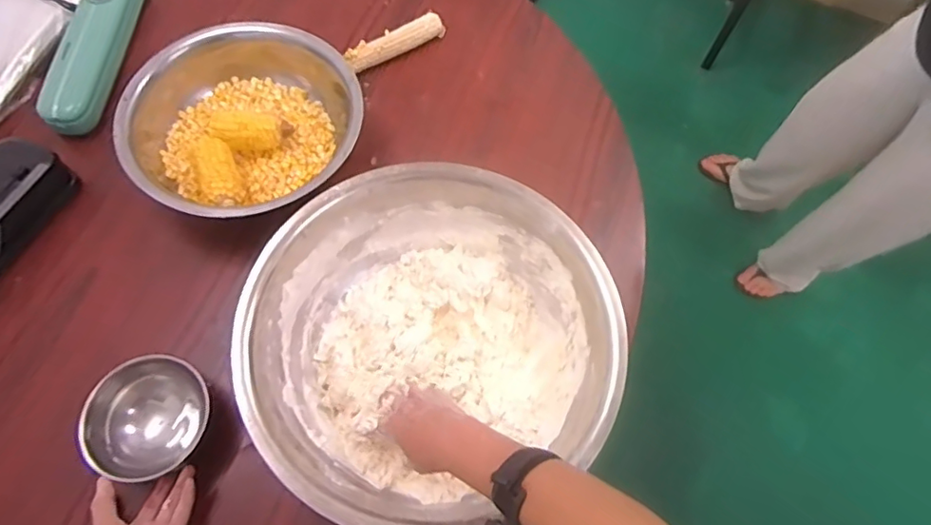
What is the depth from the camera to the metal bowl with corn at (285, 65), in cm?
82.0
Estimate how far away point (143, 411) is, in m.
0.633
